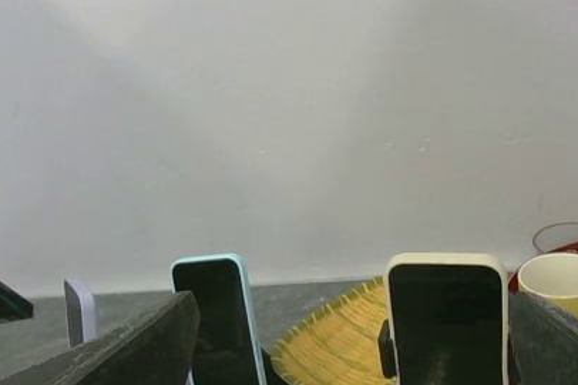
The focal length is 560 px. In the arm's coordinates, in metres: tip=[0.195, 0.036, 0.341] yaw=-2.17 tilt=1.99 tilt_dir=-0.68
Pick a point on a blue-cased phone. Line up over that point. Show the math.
Blue-cased phone: pixel (227, 377)
Spot straight below the gripper: below the picture
Offset right in the picture ≈ -0.172 m
Offset up in the picture ≈ 0.307 m
Picture right, in the arm's axes = (cos(yaw), sin(yaw)) = (cos(-2.17), sin(-2.17)) = (-0.564, -0.826)
Picture up, in the arm's axes = (-sin(yaw), cos(yaw)) = (0.826, -0.564)
Move = offset right * picture right + offset up * picture up = -0.172 * (-0.564, -0.826) + 0.307 * (0.826, -0.564) = (0.351, -0.031) m
Target = tip + move = (0.195, 0.036) + (0.351, -0.031) = (0.546, 0.005) m
Distance to move = sqrt(0.351^2 + (-0.031)^2) = 0.352 m
Lined up already (within 0.02 m)? 0.352 >= 0.02, so no
